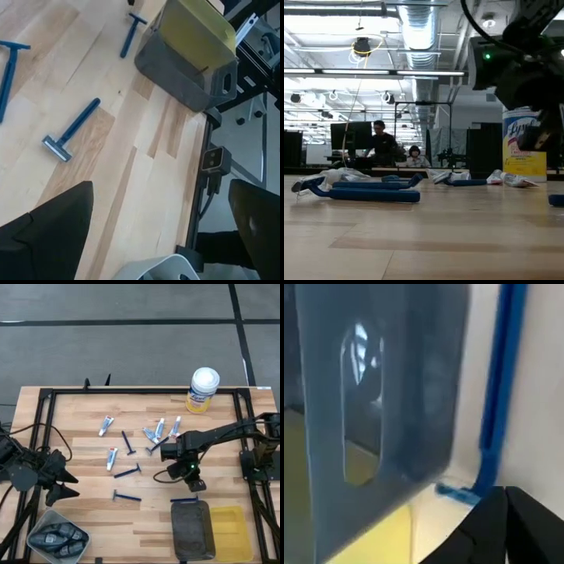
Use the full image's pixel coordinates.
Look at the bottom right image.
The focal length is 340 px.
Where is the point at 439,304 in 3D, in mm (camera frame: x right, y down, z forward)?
(6, -47, 136)

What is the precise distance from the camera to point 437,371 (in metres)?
0.147

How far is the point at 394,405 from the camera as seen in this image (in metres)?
0.129

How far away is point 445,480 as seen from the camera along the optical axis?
7.49 inches

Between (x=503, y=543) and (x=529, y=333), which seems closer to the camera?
(x=503, y=543)

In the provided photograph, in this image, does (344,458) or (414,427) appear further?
(414,427)

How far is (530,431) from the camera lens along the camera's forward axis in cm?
14.8

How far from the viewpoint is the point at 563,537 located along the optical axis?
0.217 ft

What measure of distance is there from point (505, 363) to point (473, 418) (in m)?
0.033

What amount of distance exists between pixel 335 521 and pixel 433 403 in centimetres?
6.3

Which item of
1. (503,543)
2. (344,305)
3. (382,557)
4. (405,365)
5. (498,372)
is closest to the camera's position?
(503,543)

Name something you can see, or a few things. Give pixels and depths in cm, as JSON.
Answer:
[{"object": "razor", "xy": [492, 398], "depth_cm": 15.8}]

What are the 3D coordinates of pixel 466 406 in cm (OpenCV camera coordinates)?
(2.2, -0.9, 17.0)

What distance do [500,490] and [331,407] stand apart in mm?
56

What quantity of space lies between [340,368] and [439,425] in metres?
0.068

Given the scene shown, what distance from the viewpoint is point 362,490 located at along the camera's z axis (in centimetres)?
12.7

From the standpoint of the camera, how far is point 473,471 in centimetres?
17.6

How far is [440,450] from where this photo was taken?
0.556ft
